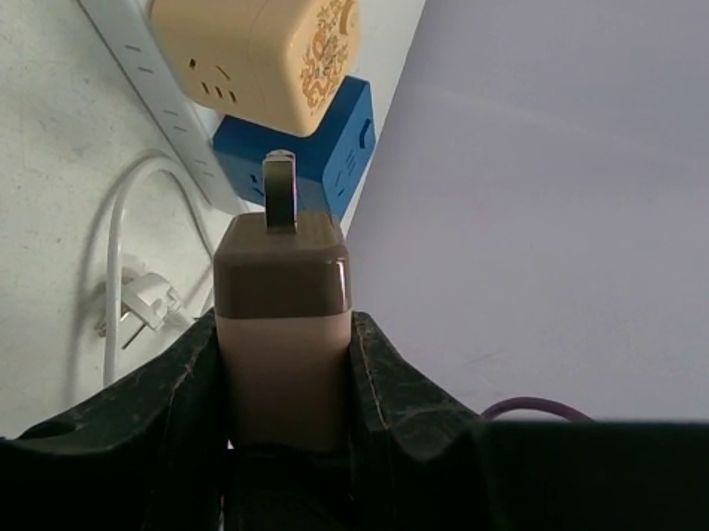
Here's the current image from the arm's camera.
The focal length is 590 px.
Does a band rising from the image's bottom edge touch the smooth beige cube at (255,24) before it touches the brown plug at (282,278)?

No.

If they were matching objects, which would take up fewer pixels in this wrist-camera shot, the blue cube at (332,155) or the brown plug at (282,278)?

The blue cube.

